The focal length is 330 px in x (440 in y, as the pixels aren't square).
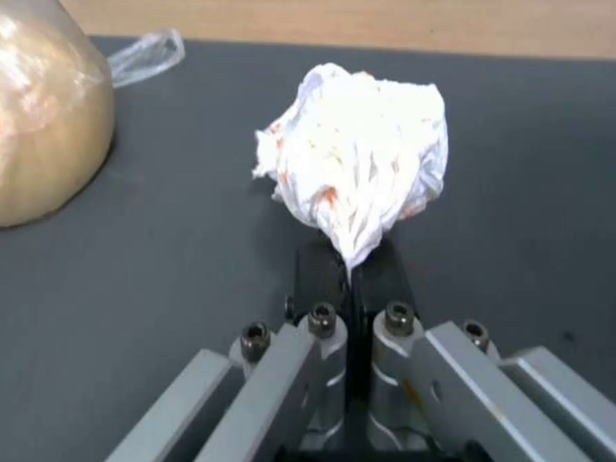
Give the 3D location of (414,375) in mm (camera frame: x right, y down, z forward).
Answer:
(27, 27, 83)

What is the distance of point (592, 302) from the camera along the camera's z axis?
0.113m

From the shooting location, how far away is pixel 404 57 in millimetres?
206

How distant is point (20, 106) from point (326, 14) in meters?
0.183

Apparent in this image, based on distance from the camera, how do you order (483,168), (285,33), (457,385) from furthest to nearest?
1. (285,33)
2. (483,168)
3. (457,385)

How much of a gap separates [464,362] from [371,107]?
71mm

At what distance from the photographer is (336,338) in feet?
0.291

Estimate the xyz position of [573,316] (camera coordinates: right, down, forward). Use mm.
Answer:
(89, 21, 110)

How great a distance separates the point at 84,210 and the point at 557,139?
0.712 ft

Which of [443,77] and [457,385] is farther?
[443,77]

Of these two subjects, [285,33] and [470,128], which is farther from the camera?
[285,33]

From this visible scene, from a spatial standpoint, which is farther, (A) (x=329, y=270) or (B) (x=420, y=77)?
(B) (x=420, y=77)

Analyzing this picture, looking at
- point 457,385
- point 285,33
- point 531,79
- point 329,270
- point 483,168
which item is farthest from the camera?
point 285,33

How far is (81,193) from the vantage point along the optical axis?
0.491ft

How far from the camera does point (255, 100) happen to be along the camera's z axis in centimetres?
18.6

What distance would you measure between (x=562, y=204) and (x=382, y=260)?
0.086 metres

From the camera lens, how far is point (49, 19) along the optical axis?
0.141 m

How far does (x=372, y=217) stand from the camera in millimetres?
109

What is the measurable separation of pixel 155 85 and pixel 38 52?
0.070 m

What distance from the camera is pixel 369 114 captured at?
0.115 m

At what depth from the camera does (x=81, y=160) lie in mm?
142

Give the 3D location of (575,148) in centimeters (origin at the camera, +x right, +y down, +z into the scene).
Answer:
(12.3, -2.8, 15.2)

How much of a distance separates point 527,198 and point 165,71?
196mm
